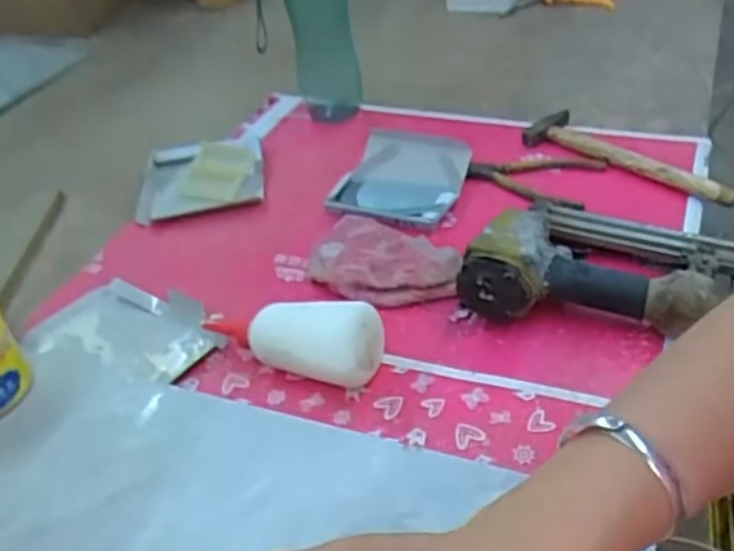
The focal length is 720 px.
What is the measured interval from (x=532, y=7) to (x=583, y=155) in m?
0.520

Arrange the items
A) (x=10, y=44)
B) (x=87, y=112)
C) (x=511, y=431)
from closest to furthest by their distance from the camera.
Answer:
(x=511, y=431)
(x=87, y=112)
(x=10, y=44)

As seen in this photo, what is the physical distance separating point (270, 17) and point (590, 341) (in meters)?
0.994

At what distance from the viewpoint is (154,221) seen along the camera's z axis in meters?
0.794

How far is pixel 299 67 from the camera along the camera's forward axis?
105.8cm

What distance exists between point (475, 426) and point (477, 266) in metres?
0.128

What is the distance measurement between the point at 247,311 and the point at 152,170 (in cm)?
26.7

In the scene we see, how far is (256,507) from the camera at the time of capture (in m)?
0.482

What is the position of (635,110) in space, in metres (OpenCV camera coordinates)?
(0.339, -0.209, 0.884)

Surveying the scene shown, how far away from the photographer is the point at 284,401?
1.880 ft

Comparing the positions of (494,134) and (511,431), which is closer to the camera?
(511,431)

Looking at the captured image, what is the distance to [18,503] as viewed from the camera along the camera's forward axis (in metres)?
0.499

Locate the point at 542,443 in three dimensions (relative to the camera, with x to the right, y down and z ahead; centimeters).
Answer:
(12.4, 11.8, 49.8)

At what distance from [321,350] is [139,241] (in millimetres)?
314

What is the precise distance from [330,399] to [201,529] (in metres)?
0.135

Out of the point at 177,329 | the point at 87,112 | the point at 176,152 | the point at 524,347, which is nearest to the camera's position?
the point at 524,347

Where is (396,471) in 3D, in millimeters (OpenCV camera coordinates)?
(20, 132, 485)

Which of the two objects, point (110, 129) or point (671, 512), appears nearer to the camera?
point (671, 512)

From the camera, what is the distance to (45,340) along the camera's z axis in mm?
647

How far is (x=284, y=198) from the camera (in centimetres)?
79.8

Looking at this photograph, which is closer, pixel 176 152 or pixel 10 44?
pixel 176 152

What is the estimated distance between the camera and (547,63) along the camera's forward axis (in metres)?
1.062

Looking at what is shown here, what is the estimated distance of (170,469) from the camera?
0.507 meters
